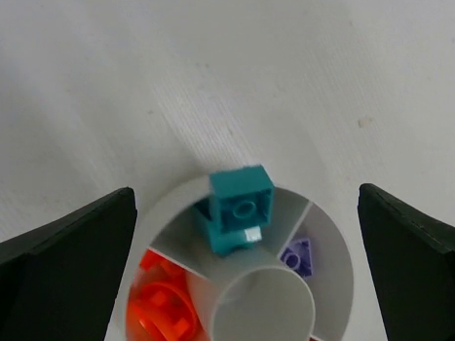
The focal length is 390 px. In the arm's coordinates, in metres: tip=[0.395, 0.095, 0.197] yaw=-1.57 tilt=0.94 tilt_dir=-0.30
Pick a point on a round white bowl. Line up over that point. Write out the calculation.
Round white bowl: pixel (263, 323)
Where the gripper would land: (207, 182)
Offset right in the picture: about 0.040 m
Offset up in the picture: about -0.093 m
Picture right, in the arm's axes = (cos(yaw), sin(yaw)) = (cos(-1.57), sin(-1.57)) = (0.001, -1.000)
Picture up, in the arm's axes = (-sin(yaw), cos(yaw)) = (1.000, 0.001)
Move = offset right * picture right + offset up * picture up = 0.040 * (0.001, -1.000) + (-0.093) * (1.000, 0.001) = (-0.093, -0.040) m
New position = tip + move = (0.395, 0.095) + (-0.093, -0.040) = (0.302, 0.055) m
Length of the move = sqrt((-0.093)^2 + (-0.040)^2) = 0.101 m
Already lined up (within 0.02 m)? 0.101 >= 0.02, so no
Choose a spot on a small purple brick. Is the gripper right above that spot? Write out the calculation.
Small purple brick: pixel (297, 255)
Where the gripper would land: (207, 182)
Offset right in the picture: about 0.083 m
Offset up in the picture: about -0.064 m
Picture right, in the arm's axes = (cos(yaw), sin(yaw)) = (cos(-1.57), sin(-1.57)) = (0.001, -1.000)
Picture up, in the arm's axes = (-sin(yaw), cos(yaw)) = (1.000, 0.001)
Move = offset right * picture right + offset up * picture up = 0.083 * (0.001, -1.000) + (-0.064) * (1.000, 0.001) = (-0.064, -0.083) m
New position = tip + move = (0.395, 0.095) + (-0.064, -0.083) = (0.331, 0.012) m
Length of the move = sqrt((-0.064)^2 + (-0.083)^2) = 0.105 m
Lined up (within 0.02 m)? 0.105 >= 0.02, so no
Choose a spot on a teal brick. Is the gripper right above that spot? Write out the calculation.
Teal brick: pixel (239, 207)
Where the gripper would land: (207, 182)
Offset right in the picture: about 0.019 m
Offset up in the picture: about -0.015 m
Picture right, in the arm's axes = (cos(yaw), sin(yaw)) = (cos(-1.57), sin(-1.57)) = (0.001, -1.000)
Picture up, in the arm's axes = (-sin(yaw), cos(yaw)) = (1.000, 0.001)
Move = offset right * picture right + offset up * picture up = 0.019 * (0.001, -1.000) + (-0.015) * (1.000, 0.001) = (-0.015, -0.019) m
New position = tip + move = (0.395, 0.095) + (-0.015, -0.019) = (0.380, 0.076) m
Length of the move = sqrt((-0.015)^2 + (-0.019)^2) = 0.024 m
Lined up (within 0.02 m)? 0.024 >= 0.02, so no
